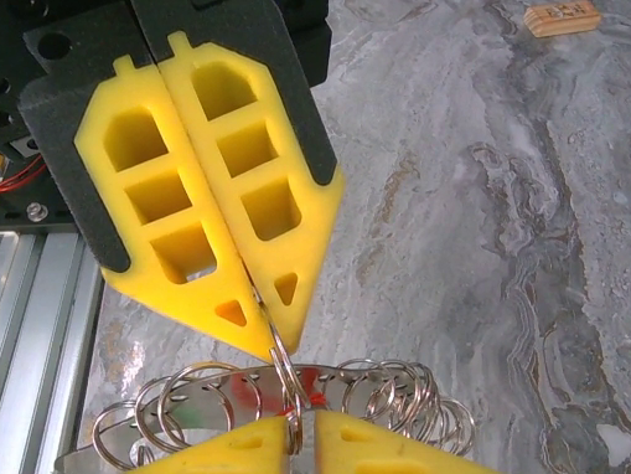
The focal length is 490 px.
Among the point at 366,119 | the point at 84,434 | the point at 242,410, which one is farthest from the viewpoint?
the point at 366,119

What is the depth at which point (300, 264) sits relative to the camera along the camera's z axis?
9.5 cm

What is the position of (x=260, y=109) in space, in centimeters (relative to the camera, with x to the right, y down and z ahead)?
(-1.1, -2.4, 9.4)

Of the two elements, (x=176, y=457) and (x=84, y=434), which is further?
(x=84, y=434)

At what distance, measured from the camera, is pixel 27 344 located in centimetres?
28.5

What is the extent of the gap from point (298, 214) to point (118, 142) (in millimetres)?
37

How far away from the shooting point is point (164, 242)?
9.2 centimetres

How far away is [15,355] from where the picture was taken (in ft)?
0.922

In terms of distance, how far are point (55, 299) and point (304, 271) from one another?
26.7 centimetres

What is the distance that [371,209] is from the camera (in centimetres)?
34.8

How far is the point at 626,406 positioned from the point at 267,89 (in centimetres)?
28.4

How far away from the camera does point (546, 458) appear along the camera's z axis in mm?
256

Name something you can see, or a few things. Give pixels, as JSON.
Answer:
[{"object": "keyring", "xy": [396, 389]}]

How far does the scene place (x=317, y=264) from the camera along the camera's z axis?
9.7 cm

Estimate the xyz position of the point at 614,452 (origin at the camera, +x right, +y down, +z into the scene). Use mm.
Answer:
(160, 115, 258)

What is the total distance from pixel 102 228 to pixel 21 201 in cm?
29.9

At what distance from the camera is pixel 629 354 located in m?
0.290

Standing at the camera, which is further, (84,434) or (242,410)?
(84,434)
